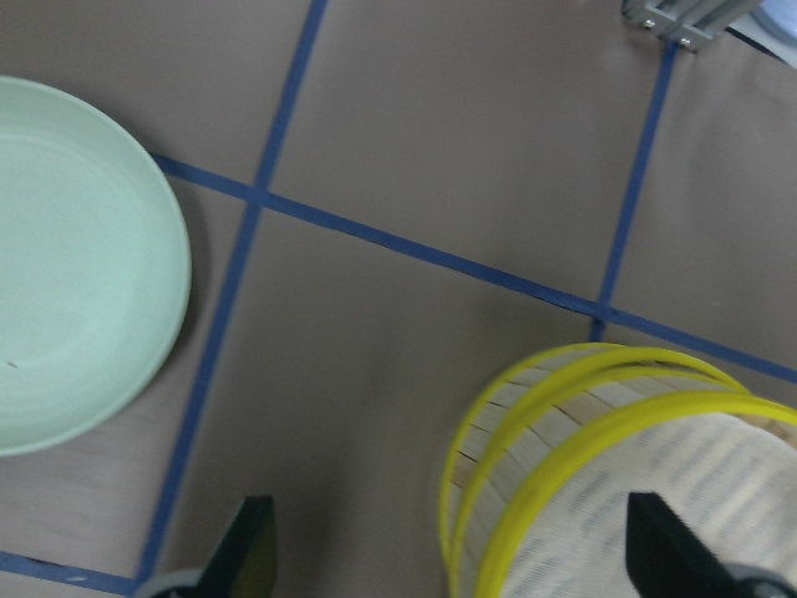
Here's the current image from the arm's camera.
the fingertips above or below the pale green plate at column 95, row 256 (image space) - below
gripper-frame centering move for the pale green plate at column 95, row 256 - left 19.1 cm, then up 6.5 cm
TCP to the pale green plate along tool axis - 18.3 cm
